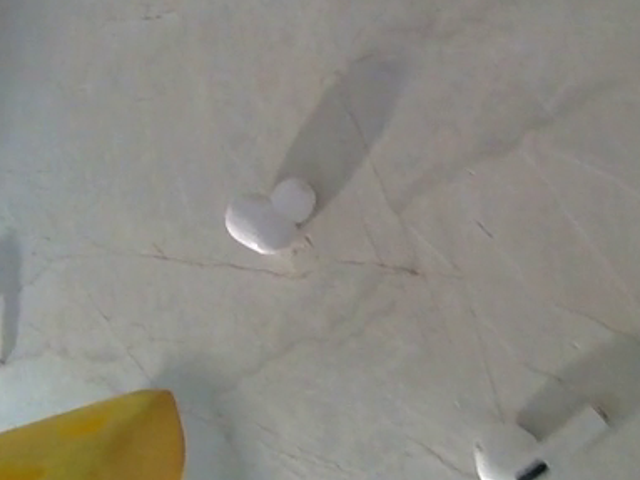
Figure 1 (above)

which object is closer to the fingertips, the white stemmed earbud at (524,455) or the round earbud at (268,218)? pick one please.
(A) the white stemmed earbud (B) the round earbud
(A)
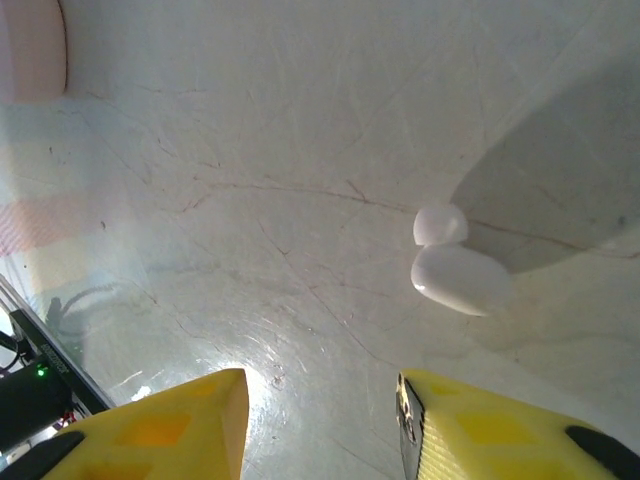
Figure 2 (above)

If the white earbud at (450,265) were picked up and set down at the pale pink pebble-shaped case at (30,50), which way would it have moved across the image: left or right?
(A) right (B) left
(B)
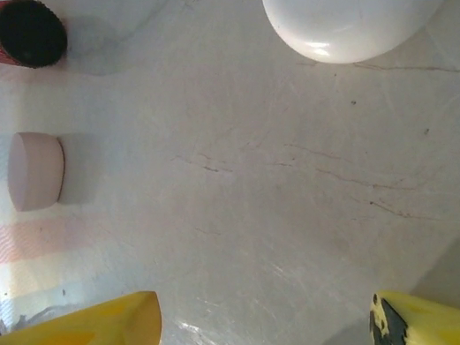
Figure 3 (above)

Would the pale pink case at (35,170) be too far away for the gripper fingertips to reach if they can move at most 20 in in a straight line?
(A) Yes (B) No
(B)
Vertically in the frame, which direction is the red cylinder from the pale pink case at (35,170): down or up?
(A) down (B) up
(B)
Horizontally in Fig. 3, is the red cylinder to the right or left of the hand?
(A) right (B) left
(B)
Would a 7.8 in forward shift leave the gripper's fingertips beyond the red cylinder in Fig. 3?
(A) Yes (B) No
(A)
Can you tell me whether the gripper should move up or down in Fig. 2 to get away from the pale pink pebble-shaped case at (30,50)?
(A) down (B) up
(A)
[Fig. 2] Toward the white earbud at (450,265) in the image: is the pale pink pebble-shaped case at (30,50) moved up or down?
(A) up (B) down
(B)
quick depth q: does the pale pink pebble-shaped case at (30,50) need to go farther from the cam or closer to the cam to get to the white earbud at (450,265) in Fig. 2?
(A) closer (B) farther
(A)
